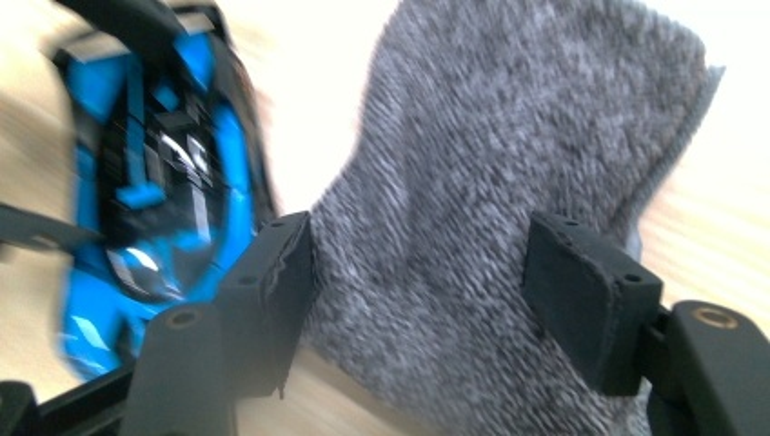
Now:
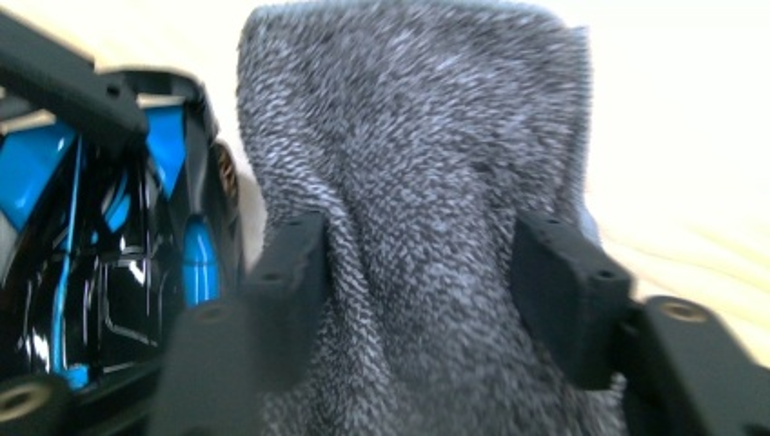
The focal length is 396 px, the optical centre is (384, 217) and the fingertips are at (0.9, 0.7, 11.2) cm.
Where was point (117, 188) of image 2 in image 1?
[168, 89]
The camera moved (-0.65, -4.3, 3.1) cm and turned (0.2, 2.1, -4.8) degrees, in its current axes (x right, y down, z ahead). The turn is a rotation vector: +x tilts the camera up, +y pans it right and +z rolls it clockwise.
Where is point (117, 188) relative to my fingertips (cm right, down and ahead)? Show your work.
Same point in image 1: (168, 89)
Lens distortion: small
Corrected for the turn = (168, 89) rotated by (-0.2, -2.1, 4.8) degrees = (161, 69)
Shift in y = 69 - 188 = -119 px
Pixels from centre = 69 - 217 = -148 px
Depth = (focal length · move down - pixels from centre · move ahead) / shift = (396 · (-4.3) - (-148) · 3.1) / (-119) = (-1702.8 - (-458.8)) / (-119) = -1244 / (-119) = 10.5 cm
Right of the camera = (x - centre x) · depth / focal length = (117 - 384) · 10.5 / 396 = -7.1 cm
Down from the camera = (y - centre y) · depth / focal length = (188 - 217) · 10.5 / 396 = -0.8 cm
Offset = (right, down, depth) - fingertips = (-7.1, -0.8, 10.5) - (0.9, 0.7, 11.2) = (-8.0, -1.5, -0.7) cm
Would closing now pinch that exact spot? no
